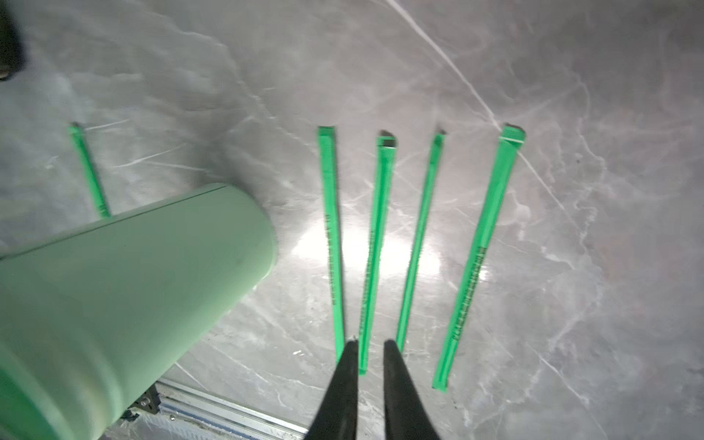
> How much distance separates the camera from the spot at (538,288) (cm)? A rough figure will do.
From the viewpoint of this photo, the spot at (538,288) is 19 centimetres away.
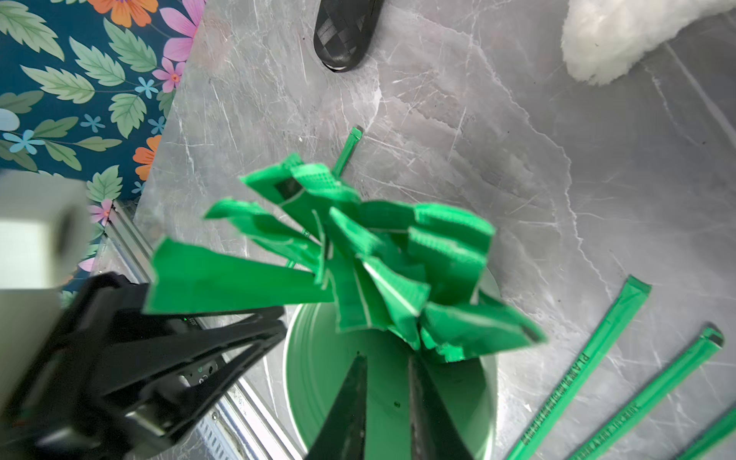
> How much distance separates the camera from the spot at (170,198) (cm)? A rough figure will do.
From the viewpoint of this photo, the spot at (170,198) is 45 centimetres away.
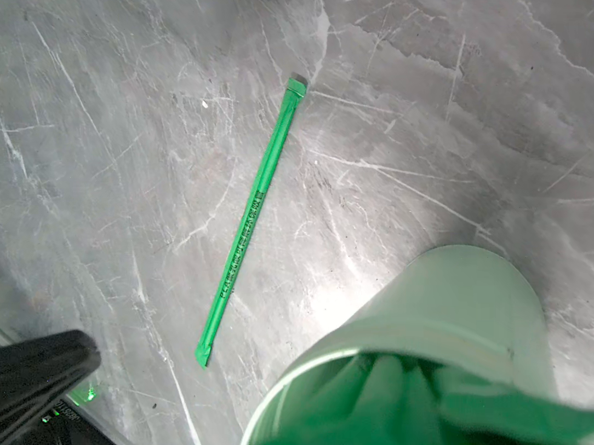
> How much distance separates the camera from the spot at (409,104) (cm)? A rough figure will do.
From the viewpoint of this photo, the spot at (409,104) is 23 centimetres away.
